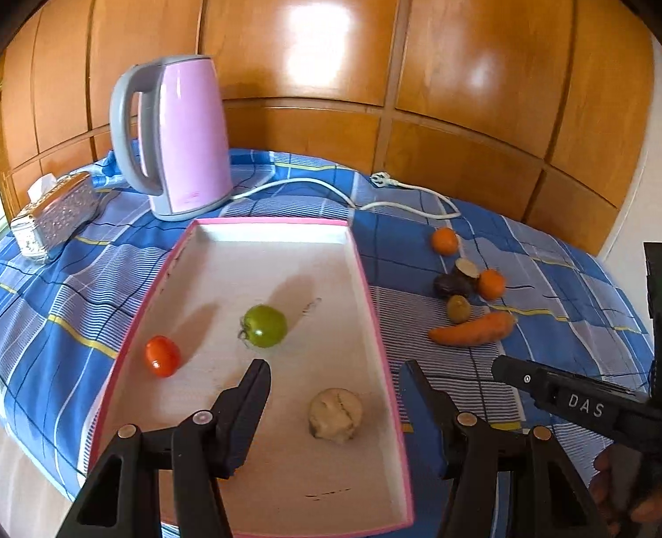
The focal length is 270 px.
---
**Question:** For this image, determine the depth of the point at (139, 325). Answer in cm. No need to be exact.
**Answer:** approximately 17 centimetres

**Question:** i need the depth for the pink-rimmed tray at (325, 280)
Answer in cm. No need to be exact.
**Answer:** approximately 27 centimetres

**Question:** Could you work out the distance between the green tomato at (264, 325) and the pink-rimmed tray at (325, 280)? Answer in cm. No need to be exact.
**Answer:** approximately 10 centimetres

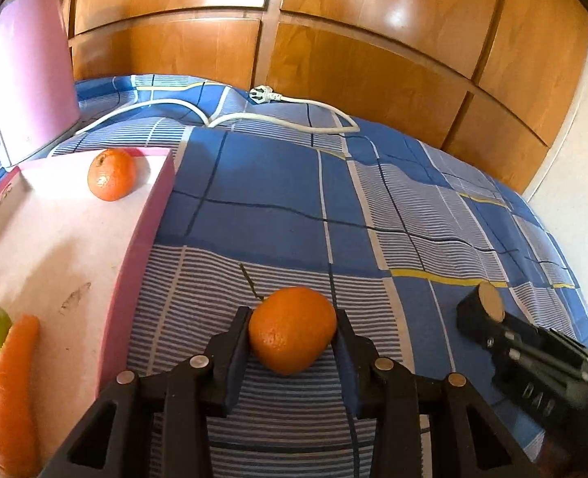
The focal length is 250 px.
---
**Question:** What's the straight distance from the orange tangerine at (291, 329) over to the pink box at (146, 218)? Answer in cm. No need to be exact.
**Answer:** approximately 9 centimetres

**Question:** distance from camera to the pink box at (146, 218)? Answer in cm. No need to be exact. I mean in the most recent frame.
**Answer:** approximately 12 centimetres

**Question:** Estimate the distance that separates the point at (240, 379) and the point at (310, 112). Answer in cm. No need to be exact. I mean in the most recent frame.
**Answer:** approximately 33 centimetres

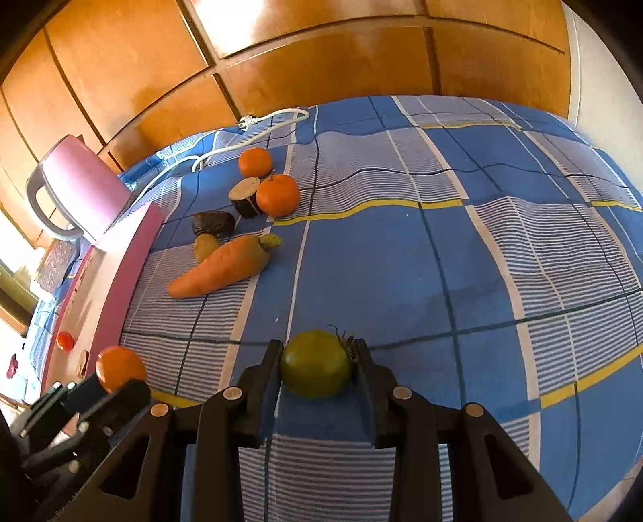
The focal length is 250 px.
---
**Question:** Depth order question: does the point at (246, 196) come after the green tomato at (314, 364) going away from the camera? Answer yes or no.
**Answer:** yes

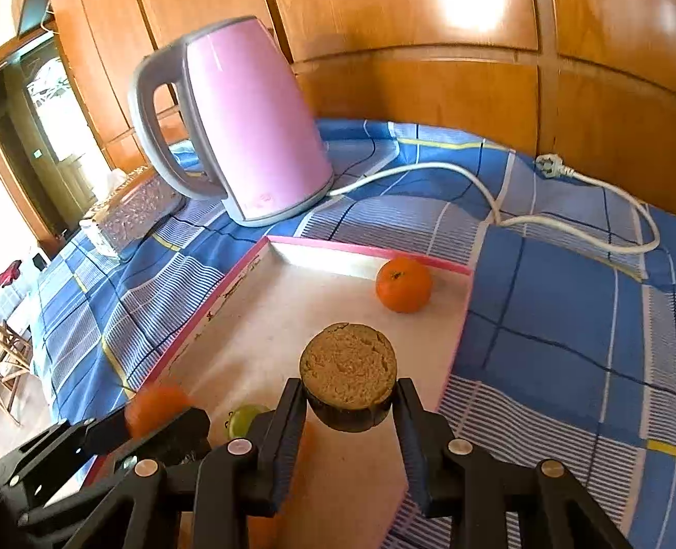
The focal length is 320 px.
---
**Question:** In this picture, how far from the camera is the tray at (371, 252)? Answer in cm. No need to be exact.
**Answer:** approximately 24 centimetres

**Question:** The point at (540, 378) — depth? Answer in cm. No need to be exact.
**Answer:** approximately 16 centimetres

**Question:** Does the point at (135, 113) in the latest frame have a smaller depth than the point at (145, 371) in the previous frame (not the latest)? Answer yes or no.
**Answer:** no

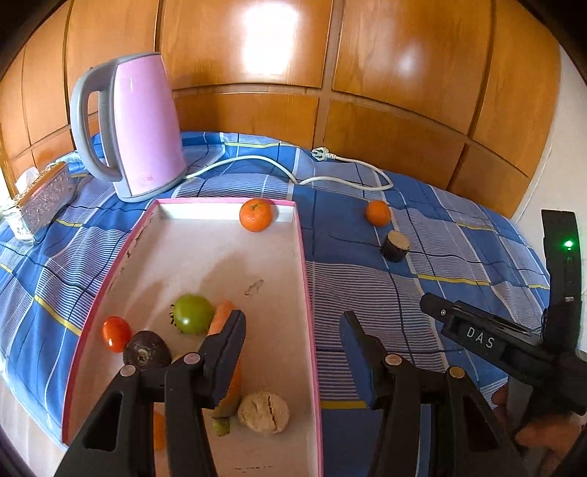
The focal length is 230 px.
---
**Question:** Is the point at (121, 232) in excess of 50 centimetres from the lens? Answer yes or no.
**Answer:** no

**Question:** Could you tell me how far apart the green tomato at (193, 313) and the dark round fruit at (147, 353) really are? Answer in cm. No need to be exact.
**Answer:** approximately 5 centimetres

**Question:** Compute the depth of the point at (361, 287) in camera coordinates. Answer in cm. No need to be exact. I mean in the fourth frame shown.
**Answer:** approximately 25 centimetres

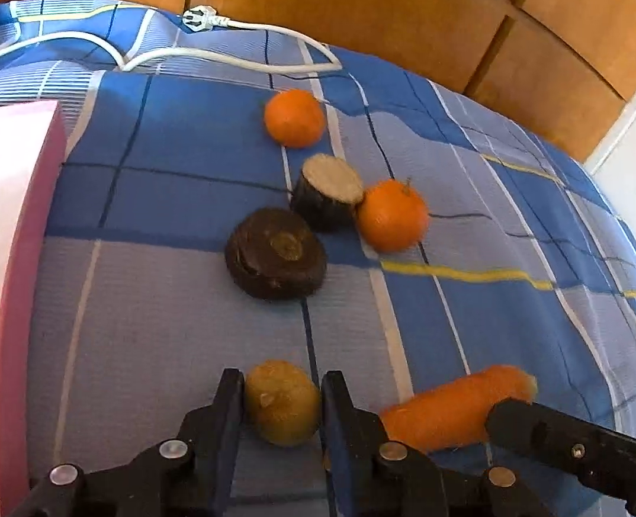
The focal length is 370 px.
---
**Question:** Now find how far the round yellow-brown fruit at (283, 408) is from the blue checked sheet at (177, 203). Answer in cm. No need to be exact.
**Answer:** approximately 11 centimetres

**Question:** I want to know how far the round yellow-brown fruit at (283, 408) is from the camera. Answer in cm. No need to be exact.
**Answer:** approximately 10 centimetres

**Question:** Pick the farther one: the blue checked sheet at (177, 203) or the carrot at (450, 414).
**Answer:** the blue checked sheet

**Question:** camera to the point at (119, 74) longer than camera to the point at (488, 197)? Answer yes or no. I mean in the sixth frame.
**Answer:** no

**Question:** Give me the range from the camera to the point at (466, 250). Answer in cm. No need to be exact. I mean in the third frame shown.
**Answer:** approximately 14 centimetres

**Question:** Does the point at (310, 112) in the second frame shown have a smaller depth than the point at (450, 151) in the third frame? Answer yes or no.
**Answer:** no

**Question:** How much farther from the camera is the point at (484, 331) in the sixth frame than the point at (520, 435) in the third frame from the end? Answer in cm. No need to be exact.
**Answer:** 4 centimetres

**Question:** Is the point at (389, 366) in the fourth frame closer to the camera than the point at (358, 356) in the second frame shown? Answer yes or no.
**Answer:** no

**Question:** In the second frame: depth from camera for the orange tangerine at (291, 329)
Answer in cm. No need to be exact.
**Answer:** approximately 9 centimetres

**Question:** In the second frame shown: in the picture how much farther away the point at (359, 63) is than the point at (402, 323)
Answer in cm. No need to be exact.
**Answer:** approximately 18 centimetres

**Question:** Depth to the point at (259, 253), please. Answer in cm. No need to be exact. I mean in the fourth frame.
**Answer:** approximately 28 centimetres

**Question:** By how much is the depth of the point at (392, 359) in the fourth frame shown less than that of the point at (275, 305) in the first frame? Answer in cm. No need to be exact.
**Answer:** 13 centimetres

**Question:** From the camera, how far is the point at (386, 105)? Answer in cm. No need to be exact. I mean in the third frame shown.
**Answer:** approximately 30 centimetres

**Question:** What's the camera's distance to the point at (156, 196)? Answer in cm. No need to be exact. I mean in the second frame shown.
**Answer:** approximately 13 centimetres

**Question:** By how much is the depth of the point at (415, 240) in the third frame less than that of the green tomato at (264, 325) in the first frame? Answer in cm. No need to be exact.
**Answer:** 3 centimetres

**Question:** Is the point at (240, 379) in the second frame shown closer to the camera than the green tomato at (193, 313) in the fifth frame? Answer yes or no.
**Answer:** yes

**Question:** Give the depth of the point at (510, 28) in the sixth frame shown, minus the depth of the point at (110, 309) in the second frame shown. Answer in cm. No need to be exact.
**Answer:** 30 centimetres

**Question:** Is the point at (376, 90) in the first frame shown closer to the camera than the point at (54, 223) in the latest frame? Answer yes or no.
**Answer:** no

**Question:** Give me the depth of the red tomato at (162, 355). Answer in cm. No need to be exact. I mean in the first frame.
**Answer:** approximately 15 centimetres

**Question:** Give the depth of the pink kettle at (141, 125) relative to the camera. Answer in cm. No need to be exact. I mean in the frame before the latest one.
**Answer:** approximately 22 centimetres

